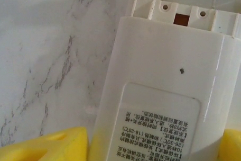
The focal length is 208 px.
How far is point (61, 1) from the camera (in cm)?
11.4
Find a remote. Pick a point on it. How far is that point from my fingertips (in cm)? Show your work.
Where the fingertips would meet: pixel (154, 140), depth: about 9.5 cm
Remote: pixel (163, 81), depth: about 8.1 cm
Ahead = object depth - fingertip depth = 8.1 - 9.5 = -1.4 cm
Right of the fingertips: about 0.4 cm
Down from the fingertips: about -2.7 cm
Total distance = sqrt(ahead^2 + right^2 + down^2) = sqrt((-1.4)^2 + 0.4^2 + (-2.7)^2) = 3.1 cm
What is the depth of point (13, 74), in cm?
11.7
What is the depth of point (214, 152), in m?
0.080
